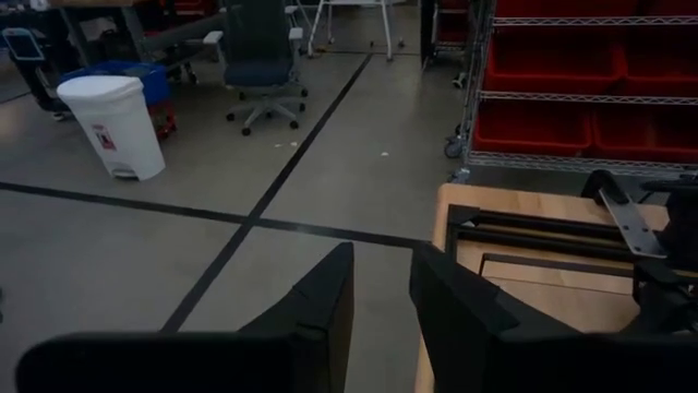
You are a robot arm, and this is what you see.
**Question:** What depth would a depth sensor at the camera report for the surface at (265, 138)? A rough figure will do.
**Answer:** About 9 ft

**Question:** Please tell me the depth of the surface at (673, 72) as seen from the camera. A rough figure will do.
**Answer:** About 5 ft

**Question:** Estimate the real-world distance between the surface at (563, 224) and the surface at (110, 293). A rough figure will do.
**Answer:** About 6 ft

